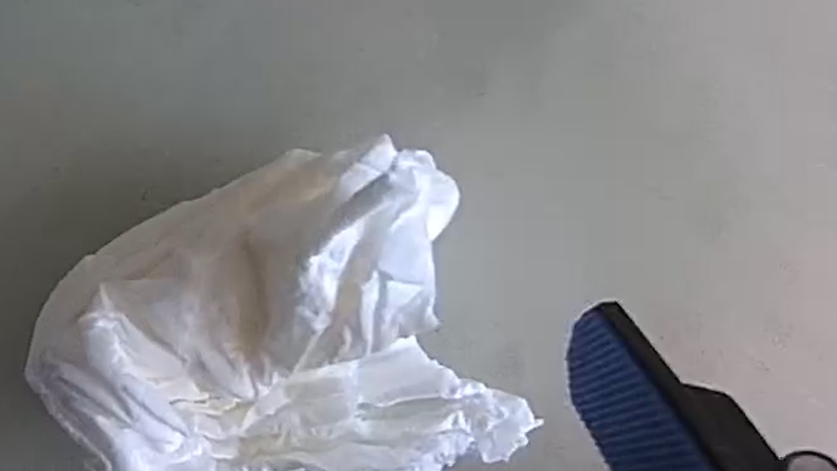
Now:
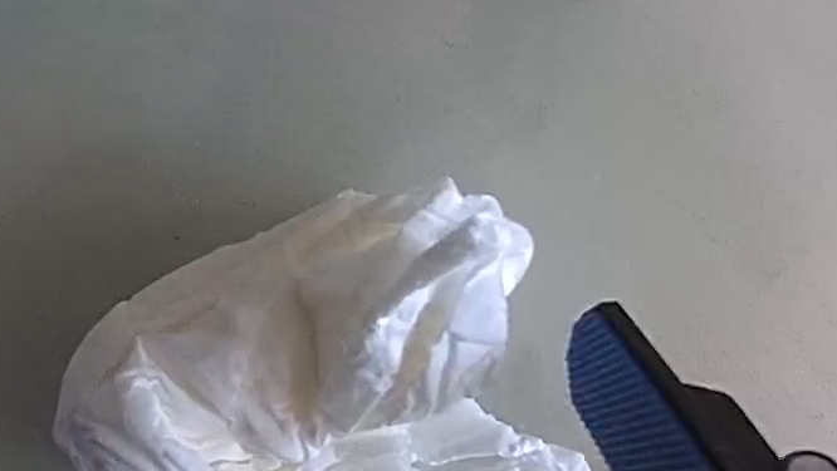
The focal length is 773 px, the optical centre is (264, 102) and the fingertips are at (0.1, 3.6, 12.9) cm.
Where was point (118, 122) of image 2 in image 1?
[92, 97]
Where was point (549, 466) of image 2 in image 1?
[491, 409]
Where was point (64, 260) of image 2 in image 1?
[45, 226]
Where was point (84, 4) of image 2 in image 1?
out of view
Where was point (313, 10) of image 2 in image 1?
out of view
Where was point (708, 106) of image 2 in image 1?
[656, 74]
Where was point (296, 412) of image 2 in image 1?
[245, 351]
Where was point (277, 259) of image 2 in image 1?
[230, 211]
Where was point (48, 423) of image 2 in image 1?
[21, 368]
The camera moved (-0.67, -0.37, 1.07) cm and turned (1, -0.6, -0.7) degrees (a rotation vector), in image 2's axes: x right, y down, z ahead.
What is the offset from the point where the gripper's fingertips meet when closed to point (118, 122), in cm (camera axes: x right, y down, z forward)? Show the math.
In image 1: (92, 97)
Lens distortion: too large to triangulate
Depth ~ 15.5 cm
Right of the camera = (x - centre x) * depth / focal length = (118 - 264) * 15.5 / 773 = -2.9 cm
Down from the camera = (y - centre y) * depth / focal length = (122 - 102) * 15.5 / 773 = 0.4 cm
From the fingertips = (right, down, depth) - fingertips = (-2.9, 0.4, 15.5) - (0.1, 3.6, 12.9) = (-3.0, -3.2, 2.6) cm
Would the fingertips close on that exact spot? no
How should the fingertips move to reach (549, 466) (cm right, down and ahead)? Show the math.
In image 1: (491, 409)
Lens distortion: too large to triangulate
Depth ~ 11.1 cm
Right of the camera ~ 4.7 cm
Down from the camera ~ 6.0 cm
From the fingertips = (right, down, depth) - fingertips = (4.7, 6.0, 11.1) - (0.1, 3.6, 12.9) = (4.6, 2.4, -1.8) cm
Would the fingertips close on that exact spot? no
